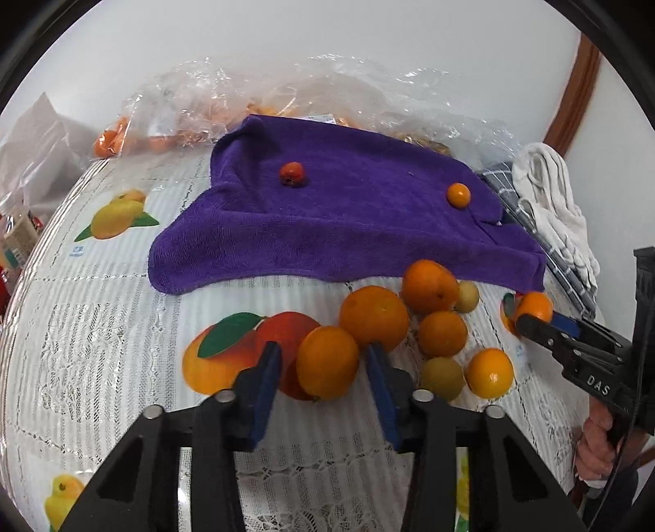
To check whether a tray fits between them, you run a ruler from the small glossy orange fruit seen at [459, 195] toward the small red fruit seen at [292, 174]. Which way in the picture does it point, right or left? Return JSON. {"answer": "left"}
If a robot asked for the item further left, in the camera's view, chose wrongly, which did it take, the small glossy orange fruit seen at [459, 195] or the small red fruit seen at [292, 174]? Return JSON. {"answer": "the small glossy orange fruit"}
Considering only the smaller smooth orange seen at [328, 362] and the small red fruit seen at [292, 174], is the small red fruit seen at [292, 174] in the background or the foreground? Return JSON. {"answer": "the background"}
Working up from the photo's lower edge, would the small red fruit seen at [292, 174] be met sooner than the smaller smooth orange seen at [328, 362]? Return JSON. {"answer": "no"}
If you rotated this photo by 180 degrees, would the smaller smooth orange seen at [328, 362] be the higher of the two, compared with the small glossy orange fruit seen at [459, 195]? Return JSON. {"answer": "yes"}
